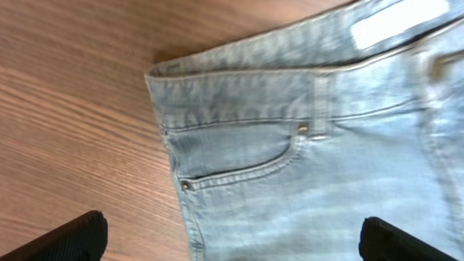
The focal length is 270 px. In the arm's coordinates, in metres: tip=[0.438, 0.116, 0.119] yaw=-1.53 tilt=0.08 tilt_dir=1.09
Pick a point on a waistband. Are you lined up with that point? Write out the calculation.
Waistband: at (297, 73)
Where the gripper would land: (246, 110)
Offset right in the picture ~ 0.036 m
Offset up in the picture ~ 0.030 m
Picture right, in the arm's axes = (cos(yaw), sin(yaw)) = (cos(-1.53), sin(-1.53)) = (0.041, -0.999)
Picture up, in the arm's axes = (-sin(yaw), cos(yaw)) = (0.999, 0.041)
Move = offset right * picture right + offset up * picture up = 0.036 * (0.041, -0.999) + 0.030 * (0.999, 0.041) = (0.031, -0.035) m
Target = tip + move = (0.438, 0.116) + (0.031, -0.035) = (0.469, 0.081) m
Distance to move = sqrt(0.031**2 + (-0.035)**2) = 0.047 m
Lined up (within 0.02 m)? 0.047 >= 0.02, so no
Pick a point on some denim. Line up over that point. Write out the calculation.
Denim: at (327, 134)
Where the gripper would land: (246, 110)
Offset right in the picture ~ 0.064 m
Offset up in the picture ~ -0.018 m
Picture right, in the arm's axes = (cos(yaw), sin(yaw)) = (cos(-1.53), sin(-1.53)) = (0.041, -0.999)
Picture up, in the arm's axes = (-sin(yaw), cos(yaw)) = (0.999, 0.041)
Move = offset right * picture right + offset up * picture up = 0.064 * (0.041, -0.999) + (-0.018) * (0.999, 0.041) = (-0.015, -0.065) m
Target = tip + move = (0.438, 0.116) + (-0.015, -0.065) = (0.423, 0.051) m
Distance to move = sqrt((-0.015)**2 + (-0.065)**2) = 0.067 m
Lined up before moving (within 0.02 m)? 0.067 >= 0.02, so no
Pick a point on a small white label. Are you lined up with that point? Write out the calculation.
Small white label: at (419, 8)
Where the gripper would land: (246, 110)
Offset right in the picture ~ 0.110 m
Offset up in the picture ~ 0.075 m
Picture right, in the arm's axes = (cos(yaw), sin(yaw)) = (cos(-1.53), sin(-1.53)) = (0.041, -0.999)
Picture up, in the arm's axes = (-sin(yaw), cos(yaw)) = (0.999, 0.041)
Move = offset right * picture right + offset up * picture up = 0.110 * (0.041, -0.999) + 0.075 * (0.999, 0.041) = (0.079, -0.107) m
Target = tip + move = (0.438, 0.116) + (0.079, -0.107) = (0.517, 0.009) m
Distance to move = sqrt(0.079**2 + (-0.107)**2) = 0.133 m
Lined up (within 0.02 m)? 0.133 >= 0.02, so no
